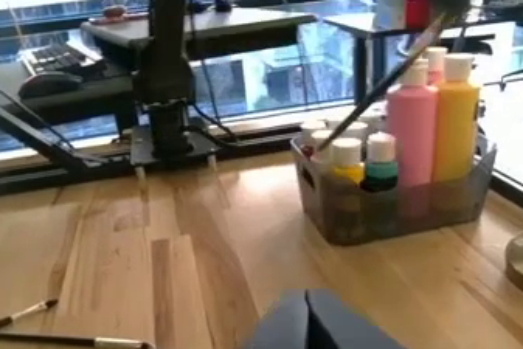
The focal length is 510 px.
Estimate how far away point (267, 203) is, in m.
0.621
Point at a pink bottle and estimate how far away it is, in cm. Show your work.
Pixel: (412, 101)
Endpoints: (412, 65), (412, 185)
Apparent span = 185 - 65 = 120 px
True span ≈ 11.9 cm
Distance from the camera = focal length × true span / apparent span = 510 × 11.9 / 120 = 50.6 cm
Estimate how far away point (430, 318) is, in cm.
40.5
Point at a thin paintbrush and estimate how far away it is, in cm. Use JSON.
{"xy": [45, 304], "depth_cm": 46.4}
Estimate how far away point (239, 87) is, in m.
3.501
